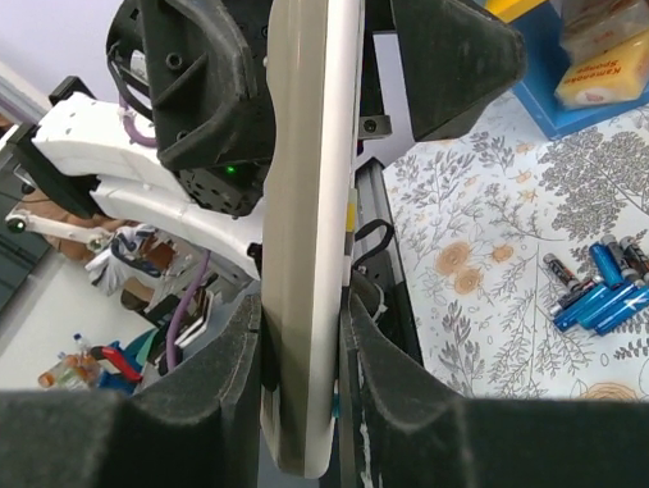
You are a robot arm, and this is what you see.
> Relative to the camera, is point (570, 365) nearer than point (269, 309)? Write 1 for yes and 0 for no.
0
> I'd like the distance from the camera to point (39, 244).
Roughly 249.5 cm
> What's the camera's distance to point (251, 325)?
Roughly 11.5 cm
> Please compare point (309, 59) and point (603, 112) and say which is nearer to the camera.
Point (309, 59)
